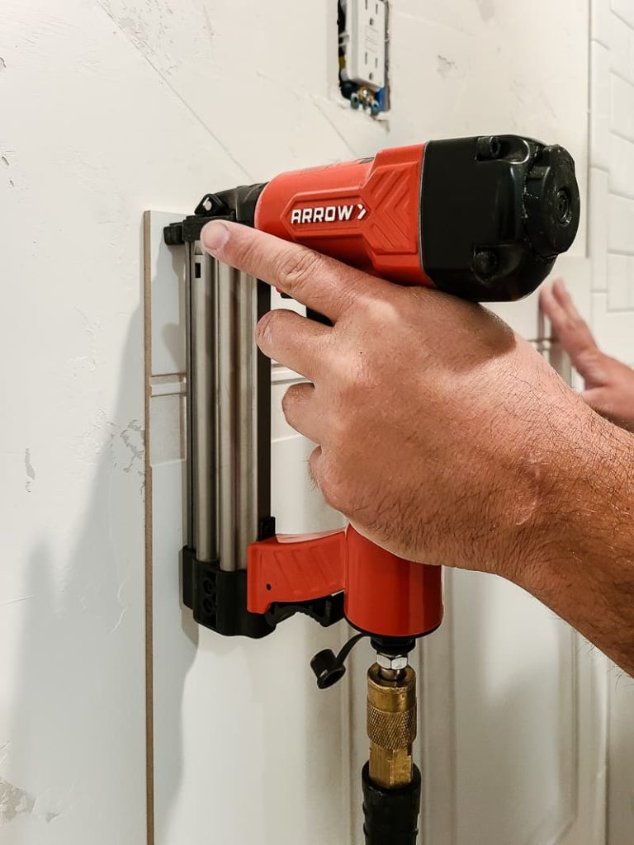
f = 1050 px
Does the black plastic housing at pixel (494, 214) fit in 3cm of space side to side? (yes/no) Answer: No.
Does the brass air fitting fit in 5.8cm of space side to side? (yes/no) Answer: Yes.
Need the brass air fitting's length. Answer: Approx. 6.1cm.
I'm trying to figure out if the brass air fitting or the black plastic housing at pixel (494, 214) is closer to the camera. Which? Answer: The black plastic housing.
